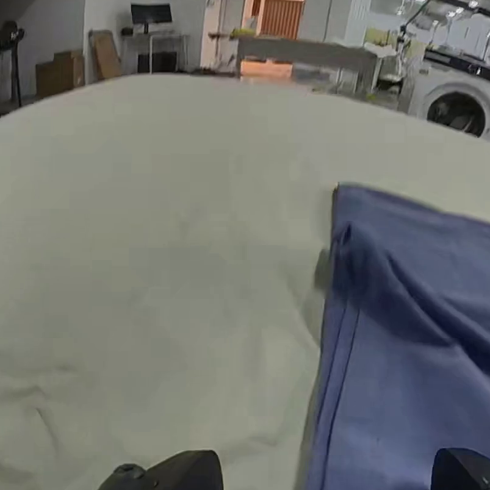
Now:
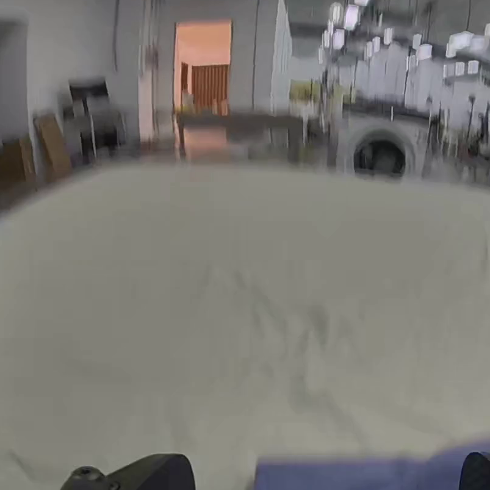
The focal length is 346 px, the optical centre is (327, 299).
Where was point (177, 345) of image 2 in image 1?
[84, 375]
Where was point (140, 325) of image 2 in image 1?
[40, 308]
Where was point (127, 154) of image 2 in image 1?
[184, 80]
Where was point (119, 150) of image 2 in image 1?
[177, 75]
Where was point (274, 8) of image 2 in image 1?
out of view
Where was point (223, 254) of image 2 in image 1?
[239, 186]
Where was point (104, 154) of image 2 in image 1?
[160, 77]
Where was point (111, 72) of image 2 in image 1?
out of view
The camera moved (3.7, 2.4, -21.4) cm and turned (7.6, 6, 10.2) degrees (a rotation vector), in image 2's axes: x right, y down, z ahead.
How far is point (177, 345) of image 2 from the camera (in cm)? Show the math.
Match in image 1: (84, 375)
Lens distortion: too large to triangulate
Estimated depth ≈ 32.4 cm
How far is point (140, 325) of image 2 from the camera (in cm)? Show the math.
Match in image 1: (40, 308)
Lens distortion: too large to triangulate
Estimated depth ≈ 34.1 cm
